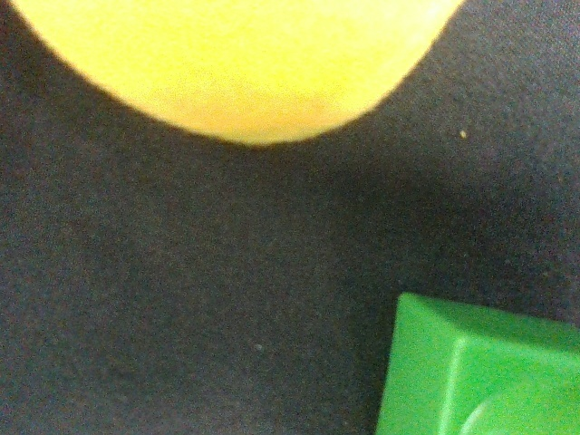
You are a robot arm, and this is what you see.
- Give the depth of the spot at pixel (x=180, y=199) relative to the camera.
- Estimated at 102 millimeters.
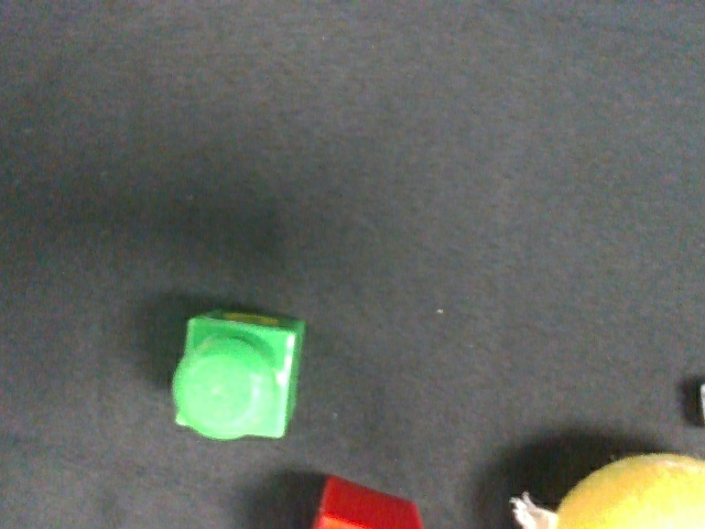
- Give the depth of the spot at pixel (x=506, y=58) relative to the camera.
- Estimated at 230 millimeters.
